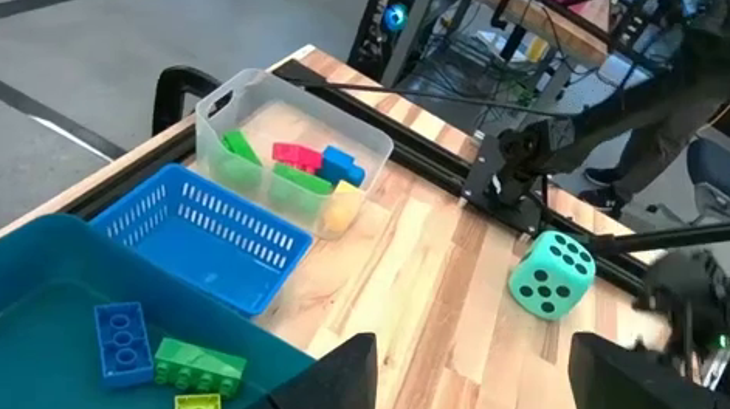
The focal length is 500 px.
**In a left-right mirrored copy of this photo, which side shows the dice at (x=550, y=279), left or right?**
left

**Cropping slivers off the image's upper edge, which object is lost sooner, the dice at (x=550, y=279) or the red two-stud plastic brick at (x=299, y=157)?**
the red two-stud plastic brick

**In a horizontally mirrored copy of this shot, the dice at (x=550, y=279) sits on which side of the green brick at (x=192, y=367), left or right?**
left

